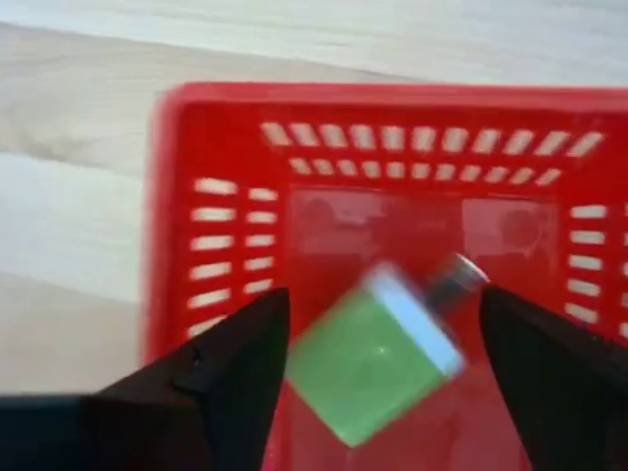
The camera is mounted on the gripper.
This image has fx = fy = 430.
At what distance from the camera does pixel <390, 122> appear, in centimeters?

8.9 centimeters

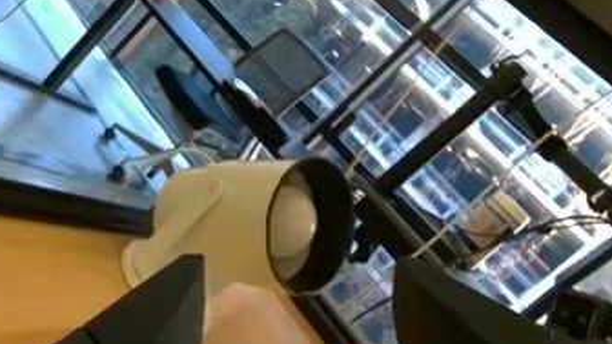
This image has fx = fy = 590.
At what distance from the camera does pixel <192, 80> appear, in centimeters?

313.8 centimeters

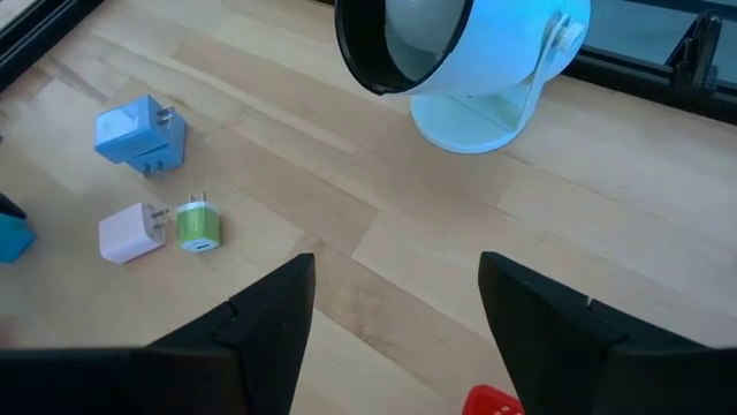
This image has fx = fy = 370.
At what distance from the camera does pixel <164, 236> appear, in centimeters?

34.1 centimeters

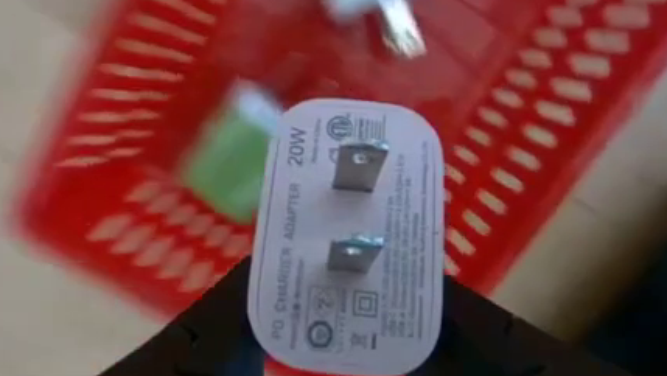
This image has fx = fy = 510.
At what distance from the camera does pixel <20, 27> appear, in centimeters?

16.0 centimeters

